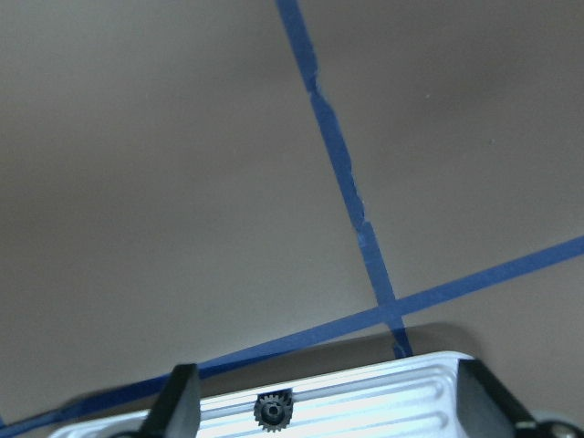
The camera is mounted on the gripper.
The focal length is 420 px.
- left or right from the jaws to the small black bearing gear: Left
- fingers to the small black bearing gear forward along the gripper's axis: 6.7cm
